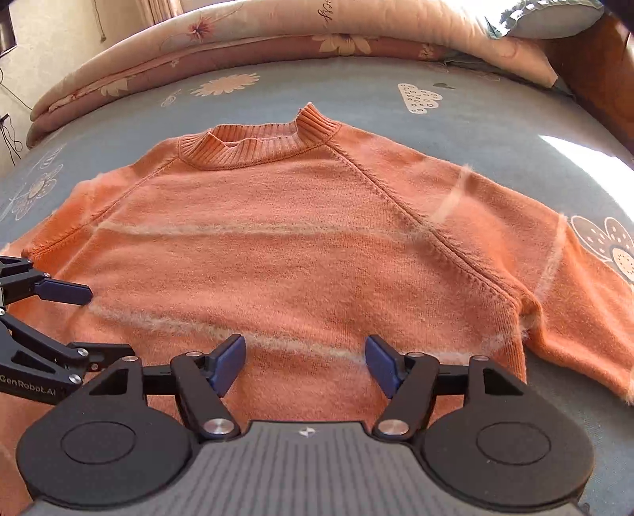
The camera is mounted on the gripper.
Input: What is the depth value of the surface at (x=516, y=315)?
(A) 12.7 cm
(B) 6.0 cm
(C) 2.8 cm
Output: A
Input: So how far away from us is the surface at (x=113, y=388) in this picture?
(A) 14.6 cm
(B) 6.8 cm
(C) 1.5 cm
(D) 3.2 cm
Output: B
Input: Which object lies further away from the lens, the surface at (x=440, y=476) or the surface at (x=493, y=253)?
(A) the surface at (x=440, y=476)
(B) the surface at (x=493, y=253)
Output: B
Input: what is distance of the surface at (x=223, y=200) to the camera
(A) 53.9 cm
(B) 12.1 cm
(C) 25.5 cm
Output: C
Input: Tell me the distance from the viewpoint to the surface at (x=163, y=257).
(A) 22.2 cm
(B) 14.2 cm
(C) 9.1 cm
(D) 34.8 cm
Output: A
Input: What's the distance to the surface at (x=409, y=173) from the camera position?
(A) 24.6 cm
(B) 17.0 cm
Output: A
